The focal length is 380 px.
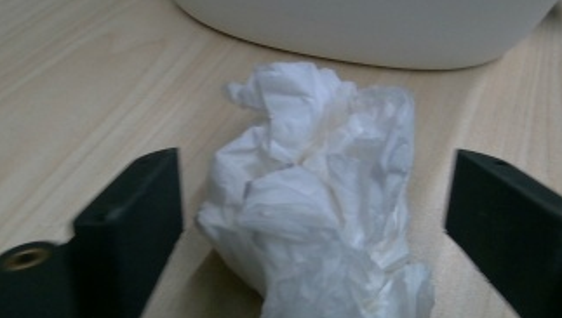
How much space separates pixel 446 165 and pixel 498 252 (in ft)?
0.220

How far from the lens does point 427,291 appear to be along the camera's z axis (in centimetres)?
8.2

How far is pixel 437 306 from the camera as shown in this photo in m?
0.114

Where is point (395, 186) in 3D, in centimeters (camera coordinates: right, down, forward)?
(2.5, 0.6, 8.2)

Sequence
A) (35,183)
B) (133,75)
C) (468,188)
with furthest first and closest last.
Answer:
1. (133,75)
2. (35,183)
3. (468,188)

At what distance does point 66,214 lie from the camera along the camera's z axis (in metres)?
0.119

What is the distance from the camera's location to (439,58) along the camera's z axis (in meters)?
0.153

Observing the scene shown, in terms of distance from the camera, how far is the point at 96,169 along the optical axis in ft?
0.419

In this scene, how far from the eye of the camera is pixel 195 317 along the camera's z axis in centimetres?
10.7

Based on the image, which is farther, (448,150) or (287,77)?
(448,150)

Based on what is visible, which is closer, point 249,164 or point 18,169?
point 249,164

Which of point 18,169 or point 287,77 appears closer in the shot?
point 287,77

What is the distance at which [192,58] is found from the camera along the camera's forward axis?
157mm

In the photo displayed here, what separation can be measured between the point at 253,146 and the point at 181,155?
43 mm

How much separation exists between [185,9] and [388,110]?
113mm

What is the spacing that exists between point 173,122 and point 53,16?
8.3 cm

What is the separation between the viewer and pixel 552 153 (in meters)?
0.146

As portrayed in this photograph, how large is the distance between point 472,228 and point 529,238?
0.016 meters

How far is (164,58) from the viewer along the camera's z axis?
0.511 ft

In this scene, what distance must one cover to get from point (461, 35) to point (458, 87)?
2.5cm

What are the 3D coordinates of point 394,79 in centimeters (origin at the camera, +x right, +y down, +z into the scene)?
(4.8, -3.4, 15.9)

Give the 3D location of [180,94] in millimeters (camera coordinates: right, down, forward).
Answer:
(-40, -25, 147)

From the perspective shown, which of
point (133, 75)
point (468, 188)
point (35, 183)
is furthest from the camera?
point (133, 75)
